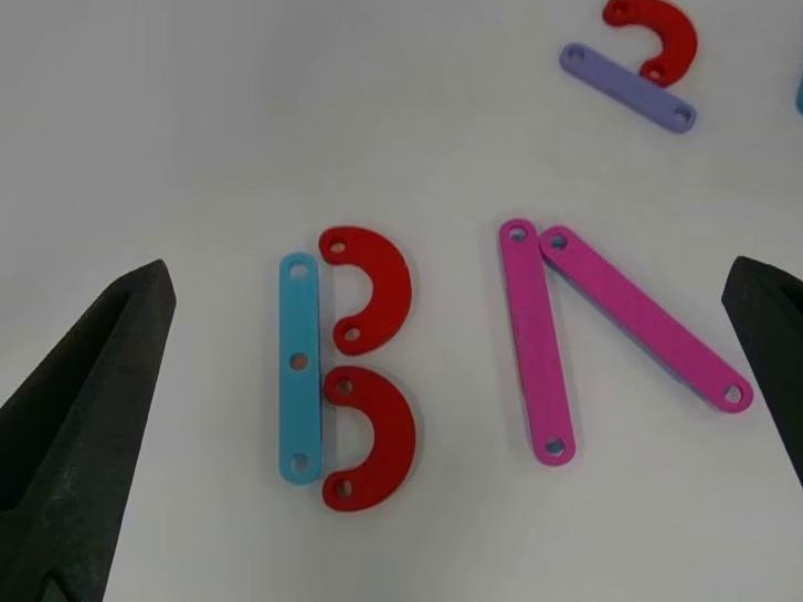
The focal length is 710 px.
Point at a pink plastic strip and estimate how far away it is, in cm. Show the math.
Pixel: (576, 259)
Endpoints: (544, 233), (746, 407)
Apparent span = sqrt((746 - 544)^2 + (407 - 233)^2) = 267 px
Physical span: about 13.2 cm
Distance from the camera = focal length * physical span / apparent span = 710 * 13.2 / 267 = 35.1 cm
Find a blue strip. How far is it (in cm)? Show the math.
Pixel: (300, 389)
Endpoints: (300, 252), (300, 484)
Apparent span = 484 - 252 = 232 px
Physical span: about 12.0 cm
Distance from the camera = focal length * physical span / apparent span = 710 * 12.0 / 232 = 36.7 cm
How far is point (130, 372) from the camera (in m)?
0.101
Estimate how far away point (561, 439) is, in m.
0.339
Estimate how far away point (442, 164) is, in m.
0.407
